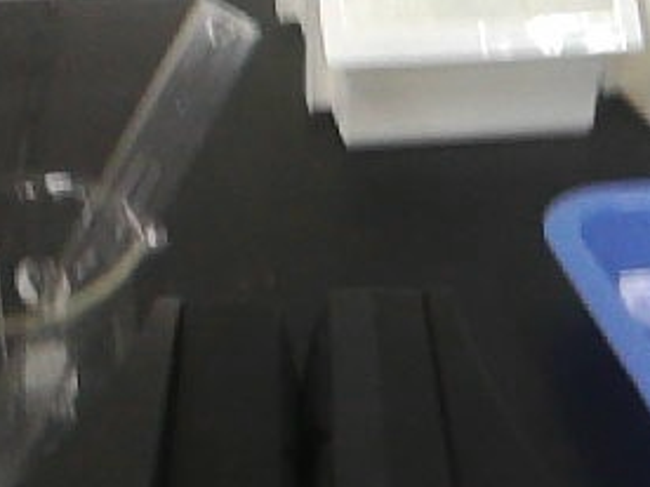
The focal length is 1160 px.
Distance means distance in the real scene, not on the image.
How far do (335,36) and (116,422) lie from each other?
1.479ft

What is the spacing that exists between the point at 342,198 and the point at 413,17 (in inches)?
7.17

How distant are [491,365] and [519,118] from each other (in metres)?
0.193

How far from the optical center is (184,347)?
0.105 m

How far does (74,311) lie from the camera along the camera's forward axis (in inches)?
11.62

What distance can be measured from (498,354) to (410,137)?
0.175 metres

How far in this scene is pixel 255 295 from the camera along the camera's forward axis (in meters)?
0.464

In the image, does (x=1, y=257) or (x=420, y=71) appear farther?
(x=420, y=71)

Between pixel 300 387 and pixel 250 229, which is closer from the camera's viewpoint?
pixel 300 387

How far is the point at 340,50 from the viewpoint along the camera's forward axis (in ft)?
1.733

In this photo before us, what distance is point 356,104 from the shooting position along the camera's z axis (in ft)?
1.846

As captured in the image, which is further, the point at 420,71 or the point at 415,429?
the point at 420,71

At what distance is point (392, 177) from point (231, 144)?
3.38 inches

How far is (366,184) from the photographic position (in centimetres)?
54.5

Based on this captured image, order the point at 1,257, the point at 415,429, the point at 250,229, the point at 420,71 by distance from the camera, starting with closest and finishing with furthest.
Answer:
1. the point at 415,429
2. the point at 1,257
3. the point at 250,229
4. the point at 420,71

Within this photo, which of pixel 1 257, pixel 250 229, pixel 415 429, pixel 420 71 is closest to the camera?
pixel 415 429

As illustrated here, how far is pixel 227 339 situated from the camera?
0.346 feet

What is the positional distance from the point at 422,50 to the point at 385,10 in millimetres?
151

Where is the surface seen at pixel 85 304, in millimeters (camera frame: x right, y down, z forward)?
(-60, 15, 297)

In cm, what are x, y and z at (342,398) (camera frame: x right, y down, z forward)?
(0.1, 1.2, 9.4)

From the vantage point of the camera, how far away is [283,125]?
0.598 meters

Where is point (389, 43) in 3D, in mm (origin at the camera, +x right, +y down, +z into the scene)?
(31, -92, 532)

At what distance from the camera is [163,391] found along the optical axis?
9.7 centimetres
